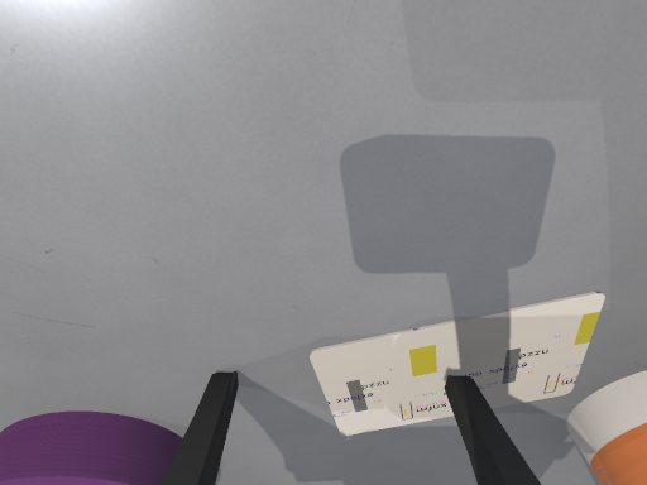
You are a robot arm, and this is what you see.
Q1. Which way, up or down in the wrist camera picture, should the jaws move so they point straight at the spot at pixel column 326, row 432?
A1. Down

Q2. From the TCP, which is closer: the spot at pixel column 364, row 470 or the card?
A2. The card

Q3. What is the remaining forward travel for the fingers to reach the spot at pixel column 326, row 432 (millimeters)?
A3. Roughly 9 millimetres

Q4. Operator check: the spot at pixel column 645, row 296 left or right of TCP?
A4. Right

